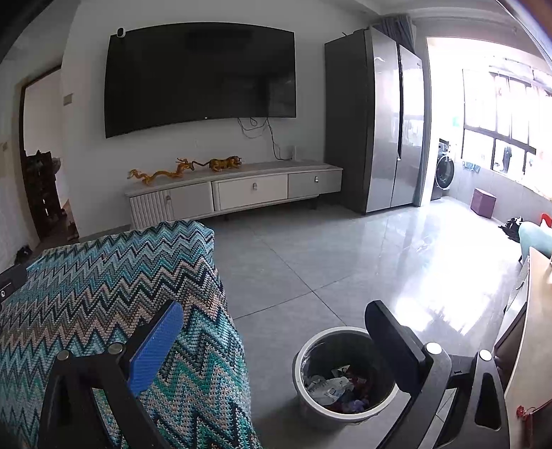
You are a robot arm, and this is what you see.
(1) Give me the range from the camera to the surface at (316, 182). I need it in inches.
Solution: 73 in
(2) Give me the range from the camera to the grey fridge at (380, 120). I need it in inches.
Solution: 59 in
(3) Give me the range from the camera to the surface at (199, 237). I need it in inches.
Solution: 19 in
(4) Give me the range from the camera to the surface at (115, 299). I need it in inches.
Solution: 11 in
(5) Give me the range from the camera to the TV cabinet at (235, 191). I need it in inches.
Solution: 61 in
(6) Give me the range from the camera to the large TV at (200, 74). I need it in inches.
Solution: 51 in
